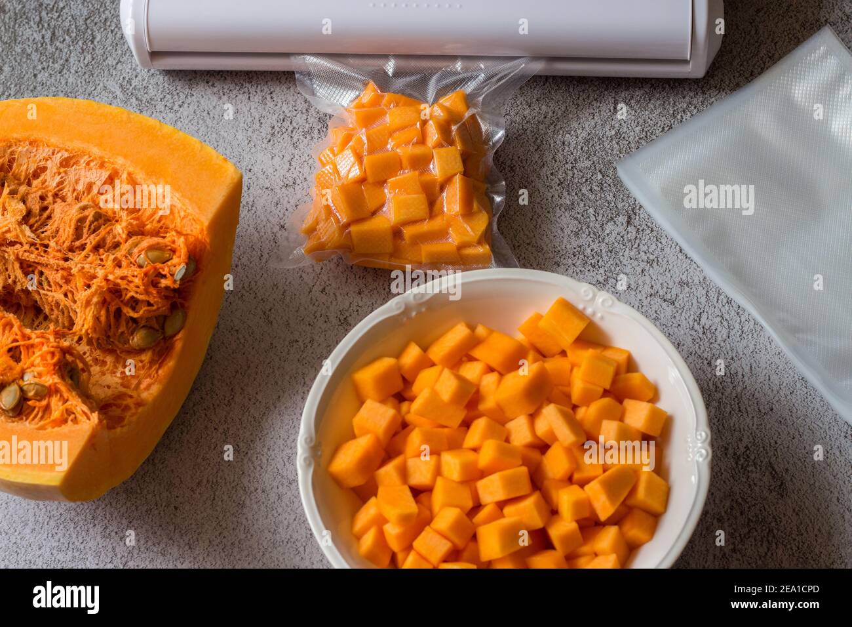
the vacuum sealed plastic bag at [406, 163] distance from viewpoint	34.3 inches.
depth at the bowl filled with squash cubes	30.9 inches.
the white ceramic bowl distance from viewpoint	32.6 inches.
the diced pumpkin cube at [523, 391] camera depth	30.5 inches.
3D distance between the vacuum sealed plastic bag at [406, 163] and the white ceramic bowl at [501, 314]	4.8 inches.
